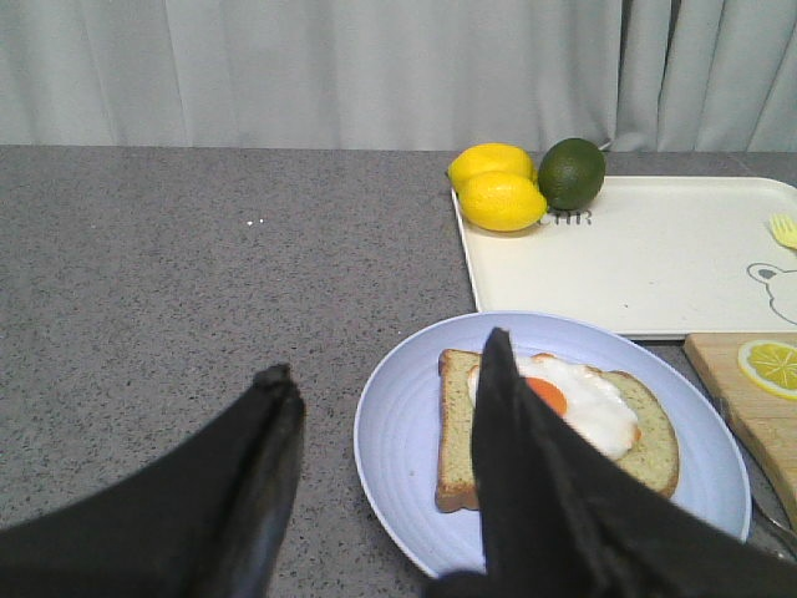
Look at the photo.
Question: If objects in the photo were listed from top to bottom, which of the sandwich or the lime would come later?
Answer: the sandwich

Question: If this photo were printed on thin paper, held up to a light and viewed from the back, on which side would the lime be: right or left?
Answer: left

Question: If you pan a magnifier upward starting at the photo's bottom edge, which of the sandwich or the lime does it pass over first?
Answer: the sandwich

